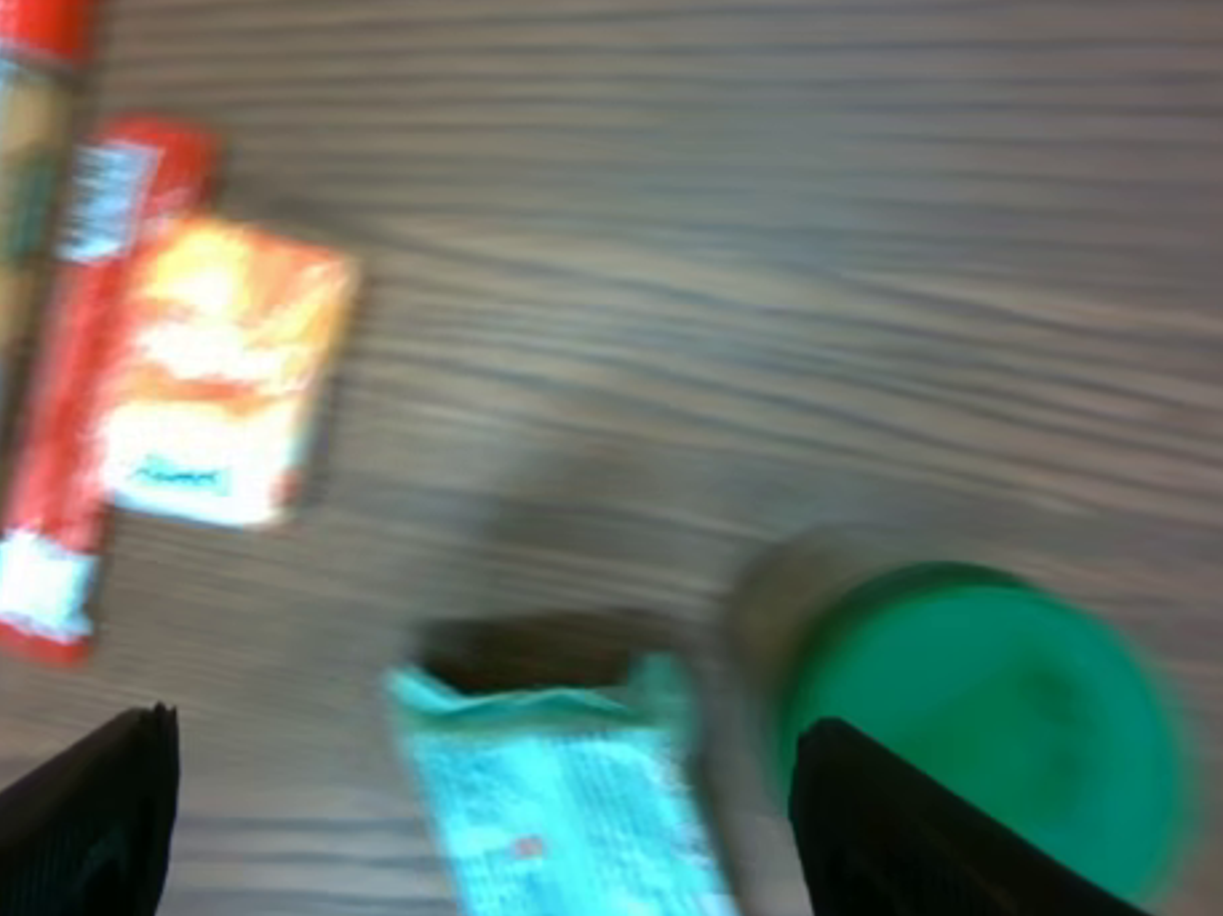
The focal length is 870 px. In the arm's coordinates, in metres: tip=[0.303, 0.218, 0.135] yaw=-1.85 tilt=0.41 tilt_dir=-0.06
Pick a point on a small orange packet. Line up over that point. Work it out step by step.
Small orange packet: pixel (241, 295)
Spot straight below the gripper: (543, 554)
Offset right in the picture: about -0.077 m
Offset up in the picture: about 0.068 m
Picture right, in the arm's axes = (cos(yaw), sin(yaw)) = (cos(-1.85), sin(-1.85)) = (-0.276, -0.961)
Picture up, in the arm's axes = (-sin(yaw), cos(yaw)) = (0.961, -0.276)
Move = offset right * picture right + offset up * picture up = -0.077 * (-0.276, -0.961) + 0.068 * (0.961, -0.276) = (0.087, 0.055) m
Target = tip + move = (0.303, 0.218) + (0.087, 0.055) = (0.390, 0.273) m
Length of the move = sqrt(0.087^2 + 0.055^2) = 0.103 m
Lined up to begin with (within 0.02 m)? 0.103 >= 0.02, so no
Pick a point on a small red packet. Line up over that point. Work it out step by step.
Small red packet: pixel (145, 164)
Spot straight below the gripper: (543, 554)
Offset right in the picture: about -0.112 m
Offset up in the picture: about 0.106 m
Picture right, in the arm's axes = (cos(yaw), sin(yaw)) = (cos(-1.85), sin(-1.85)) = (-0.276, -0.961)
Picture up, in the arm's axes = (-sin(yaw), cos(yaw)) = (0.961, -0.276)
Move = offset right * picture right + offset up * picture up = -0.112 * (-0.276, -0.961) + 0.106 * (0.961, -0.276) = (0.133, 0.078) m
Target = tip + move = (0.303, 0.218) + (0.133, 0.078) = (0.436, 0.296) m
Length of the move = sqrt(0.133^2 + 0.078^2) = 0.154 m
Lined up to begin with (within 0.02 m)? 0.154 >= 0.02, so no
